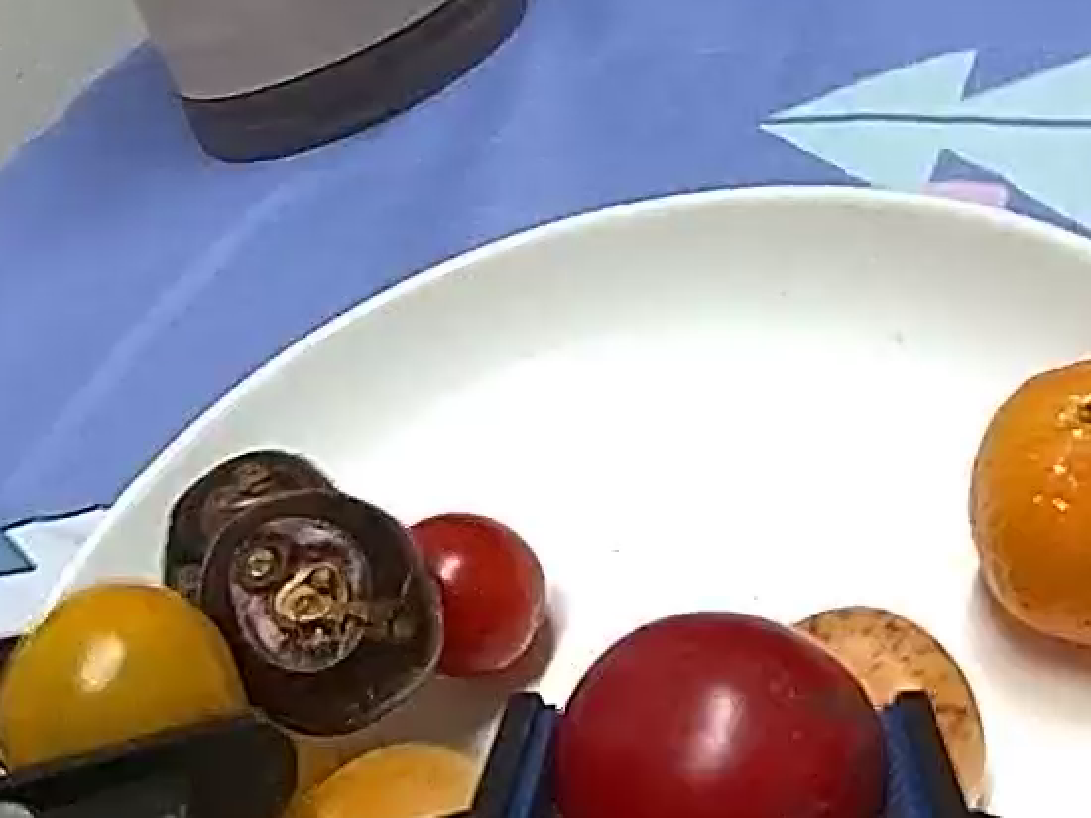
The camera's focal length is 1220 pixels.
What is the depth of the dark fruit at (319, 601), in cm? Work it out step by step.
Physical size ≈ 3.8 cm
Endpoints: (264, 500), (381, 714)
Size in the image = sqrt((381 - 264)^2 + (714 - 500)^2) = 244 px
Depth = focal length * physical size / size in the image = 1220 * 3.8 / 244 = 19.0 cm
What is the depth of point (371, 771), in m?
0.173
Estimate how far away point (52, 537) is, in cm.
31.3
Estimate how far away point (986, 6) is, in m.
0.390
